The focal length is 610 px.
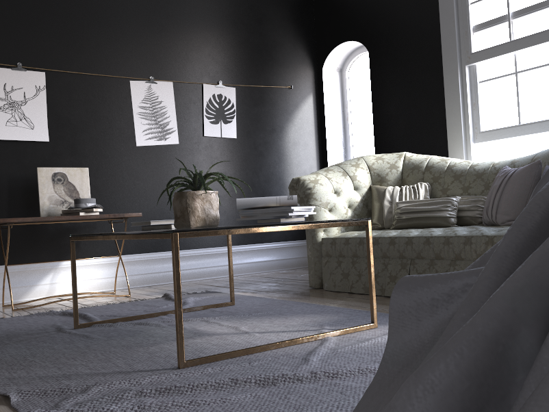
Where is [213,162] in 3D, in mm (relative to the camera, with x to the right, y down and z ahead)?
(-662, -471, 6598)

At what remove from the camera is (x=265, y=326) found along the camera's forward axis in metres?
3.31

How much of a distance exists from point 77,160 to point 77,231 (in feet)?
2.20

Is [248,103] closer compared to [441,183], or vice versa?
[441,183]

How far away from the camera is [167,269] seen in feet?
20.4

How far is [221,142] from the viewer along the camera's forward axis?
6.67 metres

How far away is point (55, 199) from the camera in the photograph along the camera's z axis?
535 cm

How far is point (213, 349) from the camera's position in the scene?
2797 mm

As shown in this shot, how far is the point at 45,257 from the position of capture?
18.3 feet

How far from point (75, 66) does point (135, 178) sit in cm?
119

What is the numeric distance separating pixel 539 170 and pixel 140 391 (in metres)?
3.06

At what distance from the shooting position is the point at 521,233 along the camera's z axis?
606mm

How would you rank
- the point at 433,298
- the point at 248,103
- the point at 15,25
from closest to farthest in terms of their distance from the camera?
the point at 433,298 → the point at 15,25 → the point at 248,103

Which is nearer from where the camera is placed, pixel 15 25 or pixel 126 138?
pixel 15 25

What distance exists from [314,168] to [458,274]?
6.75m

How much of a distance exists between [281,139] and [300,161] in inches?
13.9

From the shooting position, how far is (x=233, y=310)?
4.00m

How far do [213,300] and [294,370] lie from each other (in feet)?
7.79

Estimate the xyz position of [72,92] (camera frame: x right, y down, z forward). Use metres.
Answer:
(-1.91, -1.07, 5.79)

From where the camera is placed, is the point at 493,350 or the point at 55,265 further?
the point at 55,265

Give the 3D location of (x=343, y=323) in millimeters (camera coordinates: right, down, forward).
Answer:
(374, 632, 3256)

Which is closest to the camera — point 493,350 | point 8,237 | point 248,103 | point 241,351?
point 493,350

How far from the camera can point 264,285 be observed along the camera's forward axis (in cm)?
554
